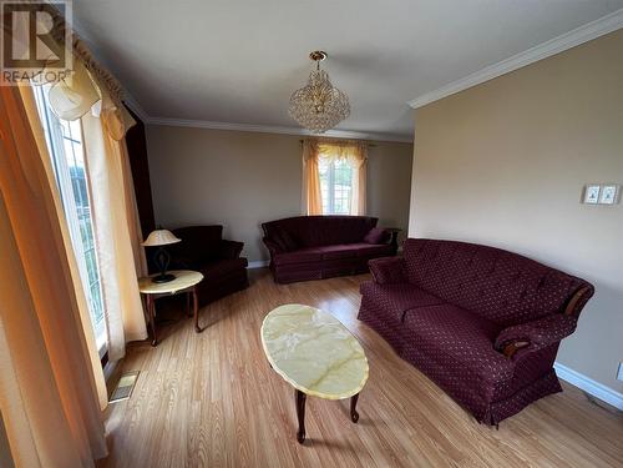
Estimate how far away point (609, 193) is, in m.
1.598
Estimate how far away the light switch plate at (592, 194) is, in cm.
167.1
